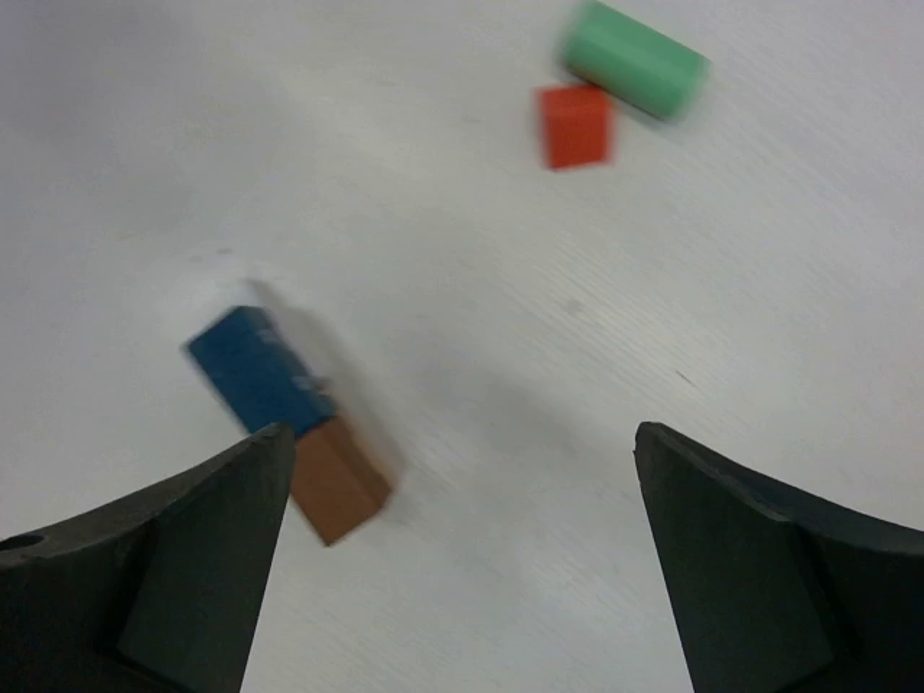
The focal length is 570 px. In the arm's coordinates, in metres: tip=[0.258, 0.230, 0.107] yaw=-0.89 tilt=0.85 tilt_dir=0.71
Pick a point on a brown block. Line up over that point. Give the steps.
Brown block: pixel (341, 487)
Going straight down, the gripper lands at: (478, 388)
Gap right in the image ≈ -0.054 m
Gap up in the image ≈ -0.036 m
Image right, in the arm's axes = (cos(yaw), sin(yaw)) = (cos(-0.89), sin(-0.89)) = (0.629, -0.777)
Image up, in the arm's axes = (-sin(yaw), cos(yaw)) = (0.777, 0.629)
Move = gap right × image right + gap up × image up = -0.054 × (0.629, -0.777) + (-0.036) × (0.777, 0.629) = (-0.062, 0.019) m
New position = tip + move = (0.258, 0.230) + (-0.062, 0.019) = (0.196, 0.249) m
Length of the move = √((-0.062)² + 0.019²) = 0.065 m
Lined up before the move (within 0.02 m)? 0.065 ≥ 0.02, so no
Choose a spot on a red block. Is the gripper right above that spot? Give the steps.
Red block: pixel (575, 114)
Going straight down, the gripper lands at: (478, 388)
Gap right in the image ≈ 0.042 m
Gap up in the image ≈ 0.118 m
Image right, in the arm's axes = (cos(yaw), sin(yaw)) = (cos(-0.89), sin(-0.89)) = (0.629, -0.777)
Image up, in the arm's axes = (-sin(yaw), cos(yaw)) = (0.777, 0.629)
Move = gap right × image right + gap up × image up = 0.042 × (0.629, -0.777) + 0.118 × (0.777, 0.629) = (0.118, 0.042) m
New position = tip + move = (0.258, 0.230) + (0.118, 0.042) = (0.376, 0.272) m
Length of the move = √(0.118² + 0.042²) = 0.125 m
Lined up (within 0.02 m)? 0.125 ≥ 0.02, so no
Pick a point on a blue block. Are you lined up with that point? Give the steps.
Blue block: pixel (241, 354)
Going straight down, the gripper lands at: (478, 388)
Gap right in the image ≈ -0.093 m
Gap up in the image ≈ 0.016 m
Image right, in the arm's axes = (cos(yaw), sin(yaw)) = (cos(-0.89), sin(-0.89)) = (0.629, -0.777)
Image up, in the arm's axes = (-sin(yaw), cos(yaw)) = (0.777, 0.629)
Move = gap right × image right + gap up × image up = -0.093 × (0.629, -0.777) + 0.016 × (0.777, 0.629) = (-0.046, 0.082) m
New position = tip + move = (0.258, 0.230) + (-0.046, 0.082) = (0.212, 0.312) m
Length of the move = √((-0.046)² + 0.082²) = 0.094 m
Lined up (within 0.02 m)? 0.094 ≥ 0.02, so no
